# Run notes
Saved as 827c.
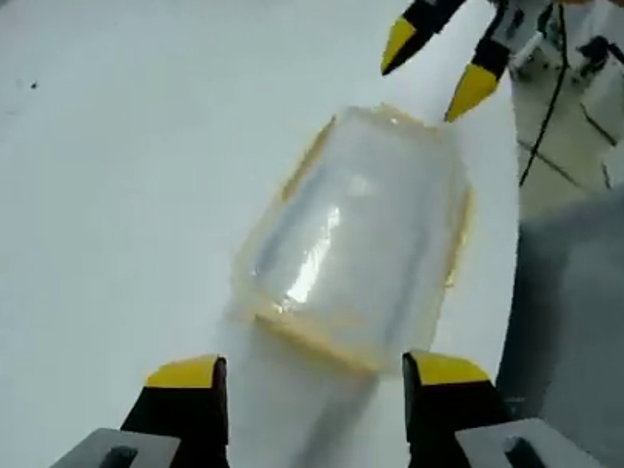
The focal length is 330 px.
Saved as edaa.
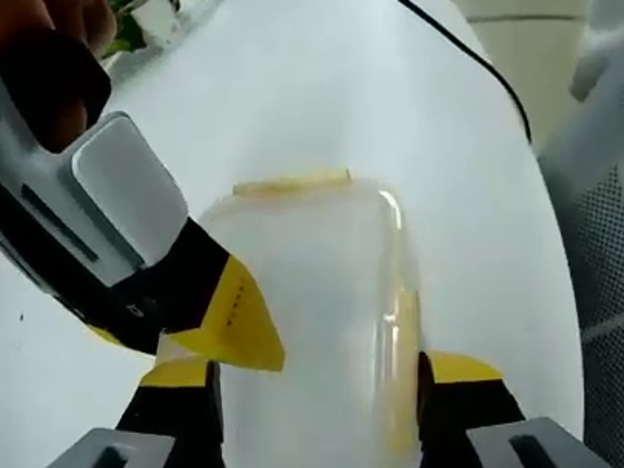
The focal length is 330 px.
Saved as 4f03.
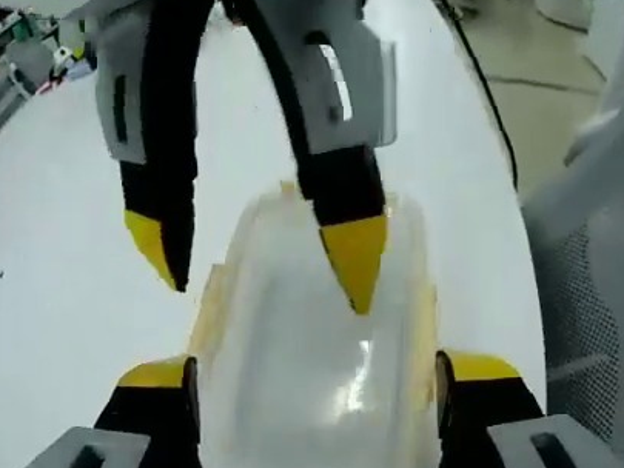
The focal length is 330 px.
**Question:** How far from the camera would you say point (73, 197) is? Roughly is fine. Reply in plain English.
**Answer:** Point (73, 197) is at a depth of 35 cm.

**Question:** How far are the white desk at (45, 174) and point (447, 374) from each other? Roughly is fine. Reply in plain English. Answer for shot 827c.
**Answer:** As the crow flies, the white desk at (45, 174) to point (447, 374) is 33 cm.

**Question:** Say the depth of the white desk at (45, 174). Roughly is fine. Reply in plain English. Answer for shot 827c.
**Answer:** The white desk at (45, 174) lies at roughly 22 cm from the camera.

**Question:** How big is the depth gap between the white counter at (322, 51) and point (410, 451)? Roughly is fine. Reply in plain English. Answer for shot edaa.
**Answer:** Relative to the camera, the white counter at (322, 51) is deeper than point (410, 451) by 18 cm.

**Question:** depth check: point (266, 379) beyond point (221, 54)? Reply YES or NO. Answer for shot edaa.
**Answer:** NO

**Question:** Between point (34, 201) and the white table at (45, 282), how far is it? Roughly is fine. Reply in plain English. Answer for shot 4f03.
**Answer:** The straight-line distance between the white table at (45, 282) and point (34, 201) is 18 cm.

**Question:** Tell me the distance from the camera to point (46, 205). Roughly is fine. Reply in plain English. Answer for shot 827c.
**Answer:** The depth of point (46, 205) is 21 cm.

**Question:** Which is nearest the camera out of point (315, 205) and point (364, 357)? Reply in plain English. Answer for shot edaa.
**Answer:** When point (315, 205) and point (364, 357) are compared by distance to the camera, the closer is point (364, 357).

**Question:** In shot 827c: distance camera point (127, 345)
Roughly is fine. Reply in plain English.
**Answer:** From the lens, point (127, 345) is about 18 cm away.

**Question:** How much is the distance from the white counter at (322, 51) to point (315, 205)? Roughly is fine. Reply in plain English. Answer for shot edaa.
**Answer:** Between the white counter at (322, 51) and point (315, 205), the distance is 21 cm.

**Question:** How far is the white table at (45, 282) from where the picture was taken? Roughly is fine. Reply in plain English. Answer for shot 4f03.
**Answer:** The depth at the white table at (45, 282) is 27 cm.

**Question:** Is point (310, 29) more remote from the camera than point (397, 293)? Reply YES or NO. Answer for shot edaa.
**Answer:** YES

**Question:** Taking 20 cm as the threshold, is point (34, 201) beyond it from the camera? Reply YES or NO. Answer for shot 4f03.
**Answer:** YES

